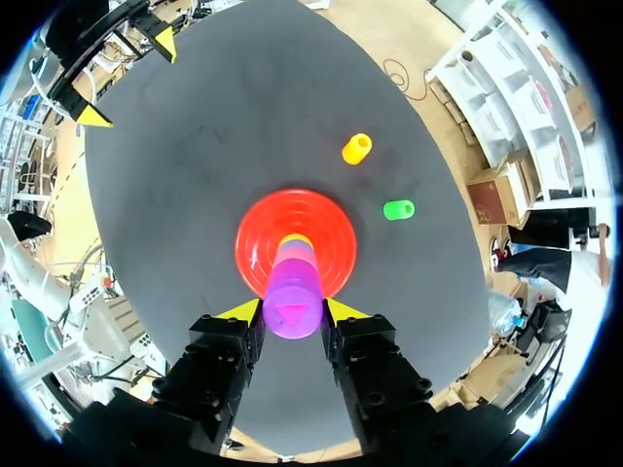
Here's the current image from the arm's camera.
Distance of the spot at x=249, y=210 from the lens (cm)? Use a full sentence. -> The estimated depth of the spot at x=249, y=210 from the camera is 27.7 cm.
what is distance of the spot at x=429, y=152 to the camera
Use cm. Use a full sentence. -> The z-distance from the camera to the spot at x=429, y=152 is 29.6 cm.
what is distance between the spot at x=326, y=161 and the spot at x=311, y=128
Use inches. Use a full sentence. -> The straight-line distance between the spot at x=326, y=161 and the spot at x=311, y=128 is 2.3 in.
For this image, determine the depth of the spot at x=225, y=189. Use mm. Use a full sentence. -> Relative to the camera, the spot at x=225, y=189 sits at a depth of 293 mm.
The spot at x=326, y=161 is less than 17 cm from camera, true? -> No.
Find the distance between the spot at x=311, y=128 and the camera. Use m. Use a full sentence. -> The spot at x=311, y=128 is at a depth of 0.293 m.
